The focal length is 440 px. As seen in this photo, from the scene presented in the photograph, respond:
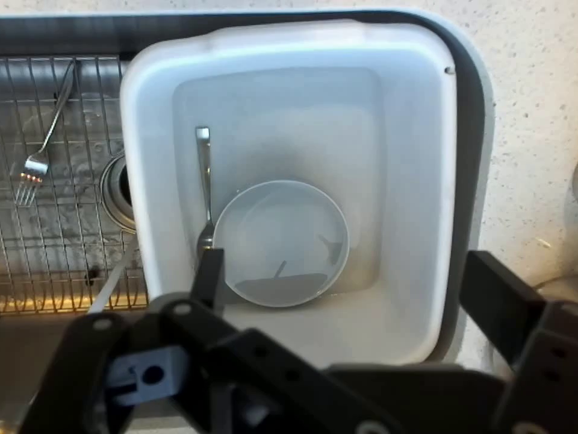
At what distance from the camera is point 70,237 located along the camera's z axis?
24.38 inches

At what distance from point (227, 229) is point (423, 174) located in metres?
0.246

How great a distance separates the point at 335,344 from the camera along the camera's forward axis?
52.9 cm

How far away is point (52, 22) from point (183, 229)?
0.891 feet

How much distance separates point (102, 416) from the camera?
8.1 cm

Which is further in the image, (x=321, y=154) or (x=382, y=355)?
(x=321, y=154)

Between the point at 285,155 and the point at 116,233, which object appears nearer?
the point at 285,155

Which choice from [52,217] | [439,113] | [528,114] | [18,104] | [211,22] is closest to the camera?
[211,22]

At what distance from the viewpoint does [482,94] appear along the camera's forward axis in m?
0.395

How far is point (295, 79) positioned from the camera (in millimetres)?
556

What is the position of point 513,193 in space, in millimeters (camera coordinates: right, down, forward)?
(205, -22, 421)

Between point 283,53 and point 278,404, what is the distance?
1.180ft

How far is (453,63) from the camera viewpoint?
15.98 inches

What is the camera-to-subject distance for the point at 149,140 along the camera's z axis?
0.427 meters

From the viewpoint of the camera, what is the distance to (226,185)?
588mm

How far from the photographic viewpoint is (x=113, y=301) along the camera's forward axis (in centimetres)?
64.7

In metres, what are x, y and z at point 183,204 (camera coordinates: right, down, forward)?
(-0.135, -0.016, 0.557)

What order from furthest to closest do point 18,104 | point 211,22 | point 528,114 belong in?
point 18,104 > point 528,114 > point 211,22

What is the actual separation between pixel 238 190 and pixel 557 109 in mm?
360

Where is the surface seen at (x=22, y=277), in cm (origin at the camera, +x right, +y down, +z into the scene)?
(-39.3, 8.9, 62.7)

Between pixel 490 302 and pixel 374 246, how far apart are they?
1.563 ft

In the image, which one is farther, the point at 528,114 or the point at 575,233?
the point at 575,233

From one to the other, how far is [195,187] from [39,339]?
305 millimetres
